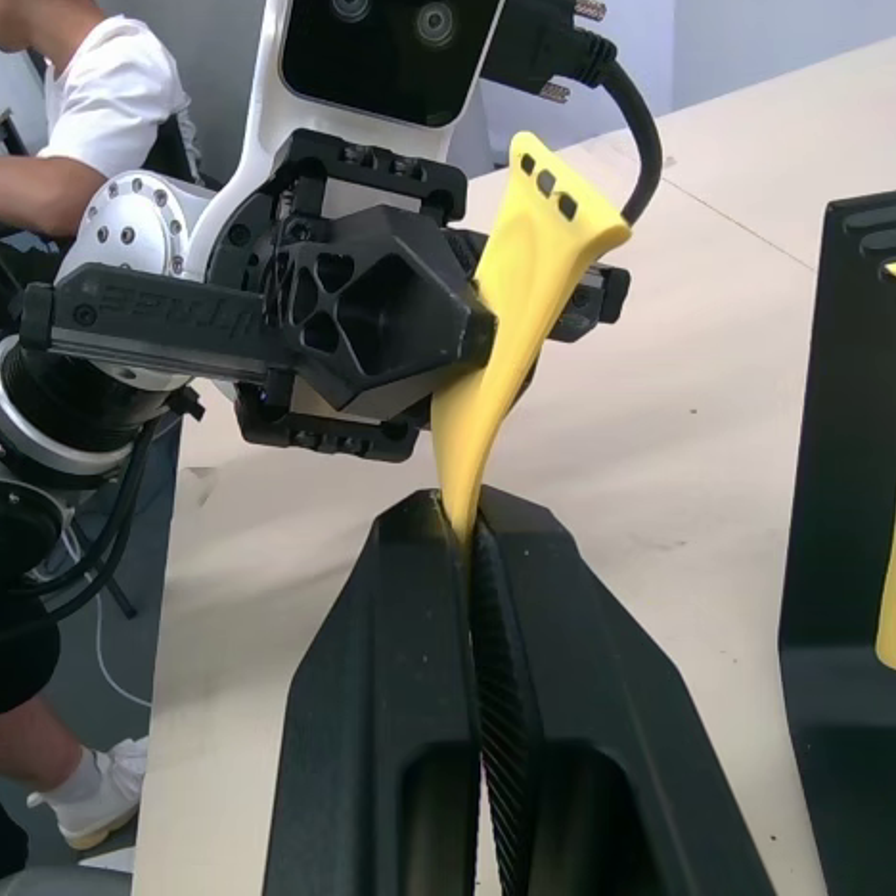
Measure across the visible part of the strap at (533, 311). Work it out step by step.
Real size ≈ 4.1 cm
Endpoints: (462, 546), (576, 172)
Size in the image = sqrt((576 - 462)^2 + (546 - 172)^2) = 391 px
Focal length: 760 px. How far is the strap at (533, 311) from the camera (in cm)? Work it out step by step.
Distance from the camera = focal length * real size / size in the image = 760 * 4.1 / 391 = 8.0 cm
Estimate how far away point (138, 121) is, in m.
0.98
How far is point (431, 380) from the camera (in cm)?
10.1
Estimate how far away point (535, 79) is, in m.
0.18
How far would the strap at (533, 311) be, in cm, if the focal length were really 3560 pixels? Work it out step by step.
Distance from the camera = focal length * real size / size in the image = 3560 * 4.1 / 391 = 37.3 cm
